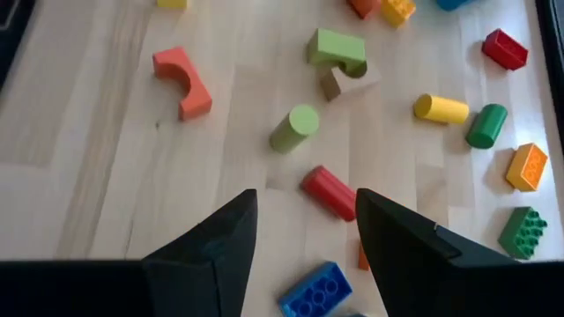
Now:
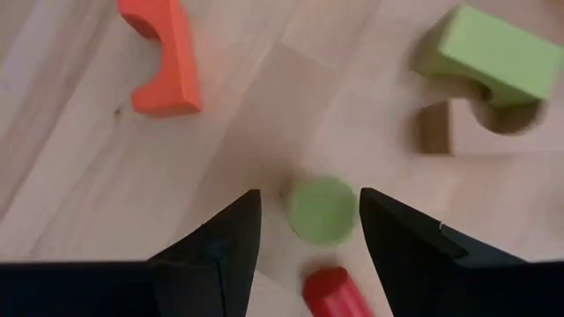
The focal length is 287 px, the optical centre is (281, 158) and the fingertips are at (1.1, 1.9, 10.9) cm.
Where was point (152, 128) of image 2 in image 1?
[183, 128]
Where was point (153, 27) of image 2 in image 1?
[180, 67]
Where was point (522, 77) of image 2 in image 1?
[354, 53]
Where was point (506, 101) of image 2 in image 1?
[353, 66]
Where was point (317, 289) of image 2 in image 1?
[310, 178]
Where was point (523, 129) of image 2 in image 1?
[364, 74]
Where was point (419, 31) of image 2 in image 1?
[304, 44]
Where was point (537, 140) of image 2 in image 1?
[370, 77]
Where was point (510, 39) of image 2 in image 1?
[343, 38]
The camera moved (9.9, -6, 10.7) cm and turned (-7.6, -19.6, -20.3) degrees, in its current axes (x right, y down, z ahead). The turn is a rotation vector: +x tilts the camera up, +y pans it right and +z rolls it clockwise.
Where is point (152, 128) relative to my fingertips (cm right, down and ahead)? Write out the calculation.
Same point in image 1: (183, 128)
Lens distortion: small
With the camera's turn undone = (183, 128) rotated by (7.6, 19.6, 20.3) degrees = (304, 77)
Disparity in x = 304 - 152 = 152 px
Pixels from centre = 304 - 281 = 23 px
Depth = (focal length * move right - pixels from centre * move ahead) / disparity = (287 * 9.9 - 23 * 10.7) / 152 = (2841.3 - 246.1) / 152 = 2595.2 / 152 = 17.1 cm
Right of the camera = (x - centre x) * depth / focal length = (152 - 281) * 17.1 / 287 = -7.7 cm
Down from the camera = (y - centre y) * depth / focal length = (128 - 158) * 17.1 / 287 = -1.8 cm
From the fingertips = (right, down, depth) - fingertips = (-7.7, -1.8, 17.1) - (1.1, 1.9, 10.9) = (-8.8, -3.7, 6.2) cm
Between the fingers? no
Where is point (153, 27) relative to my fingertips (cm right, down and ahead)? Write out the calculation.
Same point in image 1: (180, 67)
Lens distortion: small
With the camera's turn undone = (180, 67) rotated by (7.6, 19.6, 20.3) degrees = (322, 15)
Disparity in x = 322 - 153 = 169 px
Pixels from centre = 322 - 281 = 41 px
Depth = (focal length * move right - pixels from centre * move ahead) / disparity = (287 * 9.9 - 41 * 10.7) / 169 = (2841.3 - 438.7) / 169 = 2402.6 / 169 = 14.2 cm
Right of the camera = (x - centre x) * depth / focal length = (153 - 281) * 14.2 / 287 = -6.3 cm
Down from the camera = (y - centre y) * depth / focal length = (27 - 158) * 14.2 / 287 = -6.5 cm
From the fingertips = (right, down, depth) - fingertips = (-6.3, -6.5, 14.2) - (1.1, 1.9, 10.9) = (-7.4, -8.4, 3.3) cm
Between the fingers? no
